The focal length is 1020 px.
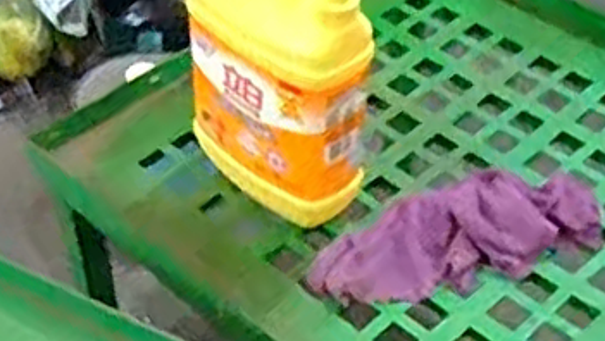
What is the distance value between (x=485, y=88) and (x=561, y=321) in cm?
27.8

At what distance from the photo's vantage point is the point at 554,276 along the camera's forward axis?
0.773m

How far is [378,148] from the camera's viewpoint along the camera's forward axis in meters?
0.881

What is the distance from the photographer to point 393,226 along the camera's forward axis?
30.36 inches

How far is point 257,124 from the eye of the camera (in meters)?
0.749

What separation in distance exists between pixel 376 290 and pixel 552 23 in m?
0.381

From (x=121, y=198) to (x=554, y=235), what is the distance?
338 mm

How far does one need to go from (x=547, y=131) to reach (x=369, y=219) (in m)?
0.205

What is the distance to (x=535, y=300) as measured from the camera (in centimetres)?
75.5

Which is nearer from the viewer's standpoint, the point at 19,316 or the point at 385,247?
the point at 19,316

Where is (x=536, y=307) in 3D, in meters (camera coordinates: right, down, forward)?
(0.170, 0.099, 0.749)

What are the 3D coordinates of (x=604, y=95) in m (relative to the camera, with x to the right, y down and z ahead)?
(0.272, -0.068, 0.926)

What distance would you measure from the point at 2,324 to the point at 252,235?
204 millimetres

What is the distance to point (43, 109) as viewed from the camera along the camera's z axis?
143.2cm

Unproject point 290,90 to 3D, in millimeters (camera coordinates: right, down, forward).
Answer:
(-8, -56, 708)

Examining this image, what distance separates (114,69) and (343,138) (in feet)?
1.846

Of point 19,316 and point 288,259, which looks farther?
point 288,259

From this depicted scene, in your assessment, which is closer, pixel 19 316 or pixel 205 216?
pixel 19 316

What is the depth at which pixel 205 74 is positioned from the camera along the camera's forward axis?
30.53 inches

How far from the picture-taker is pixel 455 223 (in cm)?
77.8

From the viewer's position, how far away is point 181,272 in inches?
29.99
